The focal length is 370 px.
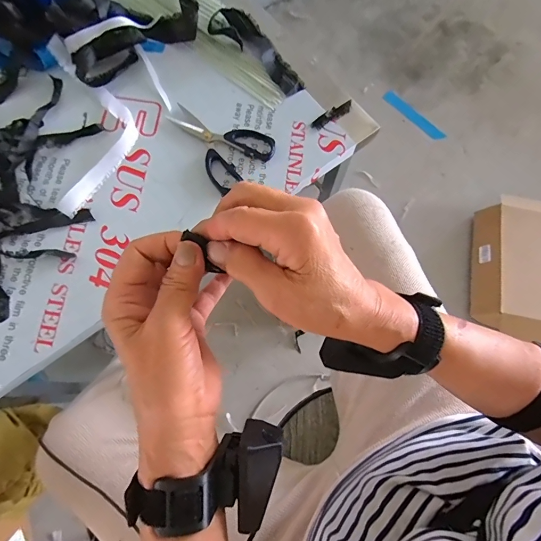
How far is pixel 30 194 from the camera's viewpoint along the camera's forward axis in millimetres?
562

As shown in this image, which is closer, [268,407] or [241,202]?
[241,202]

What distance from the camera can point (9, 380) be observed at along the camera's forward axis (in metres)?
0.491

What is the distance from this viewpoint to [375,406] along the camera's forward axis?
43.4cm

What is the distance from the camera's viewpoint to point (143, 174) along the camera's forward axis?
58.7 cm

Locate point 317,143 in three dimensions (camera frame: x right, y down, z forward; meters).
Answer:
(0.077, -0.211, 0.613)

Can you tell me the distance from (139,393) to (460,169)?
1170 mm

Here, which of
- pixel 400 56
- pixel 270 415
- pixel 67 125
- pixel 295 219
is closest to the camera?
pixel 295 219

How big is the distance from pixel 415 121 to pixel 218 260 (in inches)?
44.87

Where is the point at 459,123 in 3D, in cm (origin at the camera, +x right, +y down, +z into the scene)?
(58.9, -45.9, 115.3)

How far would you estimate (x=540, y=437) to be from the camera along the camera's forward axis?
0.302 m

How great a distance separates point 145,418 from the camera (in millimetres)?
220

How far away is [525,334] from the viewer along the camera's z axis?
2.914 ft

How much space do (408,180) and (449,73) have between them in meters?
0.440

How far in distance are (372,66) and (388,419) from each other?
1.205 meters

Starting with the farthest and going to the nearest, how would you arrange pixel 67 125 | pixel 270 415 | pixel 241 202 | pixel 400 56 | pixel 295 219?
pixel 400 56 → pixel 270 415 → pixel 67 125 → pixel 241 202 → pixel 295 219

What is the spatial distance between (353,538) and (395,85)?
50.47 inches

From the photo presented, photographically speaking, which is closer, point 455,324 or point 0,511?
point 455,324

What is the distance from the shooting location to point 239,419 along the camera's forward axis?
0.890m

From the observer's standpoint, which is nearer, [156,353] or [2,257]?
[156,353]

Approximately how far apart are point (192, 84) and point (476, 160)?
909 mm

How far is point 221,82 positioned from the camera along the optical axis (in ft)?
2.117

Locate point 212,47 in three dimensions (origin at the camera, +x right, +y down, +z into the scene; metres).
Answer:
(-0.103, -0.398, 0.661)
